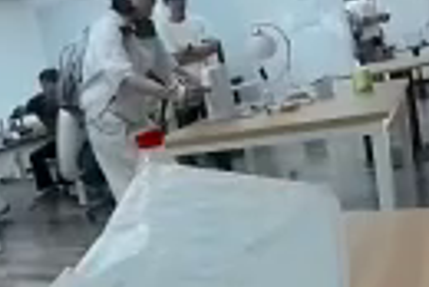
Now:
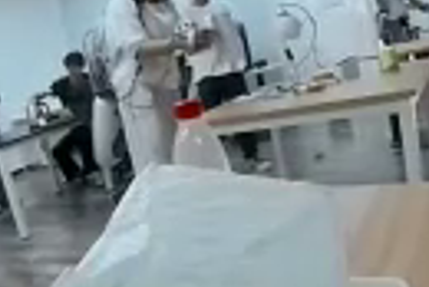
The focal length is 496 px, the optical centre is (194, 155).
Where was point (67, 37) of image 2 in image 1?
[43, 52]
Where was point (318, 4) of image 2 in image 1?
[293, 24]
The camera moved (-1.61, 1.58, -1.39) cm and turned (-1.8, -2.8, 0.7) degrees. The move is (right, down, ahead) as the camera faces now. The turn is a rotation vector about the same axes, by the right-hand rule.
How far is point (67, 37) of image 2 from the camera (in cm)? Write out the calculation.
In image 1: (43, 52)
Lens distortion: too large to triangulate
Depth ≈ 610.5 cm
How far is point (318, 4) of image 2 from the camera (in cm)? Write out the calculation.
In image 1: (293, 24)
Lens distortion: too large to triangulate
Depth ≈ 486.7 cm
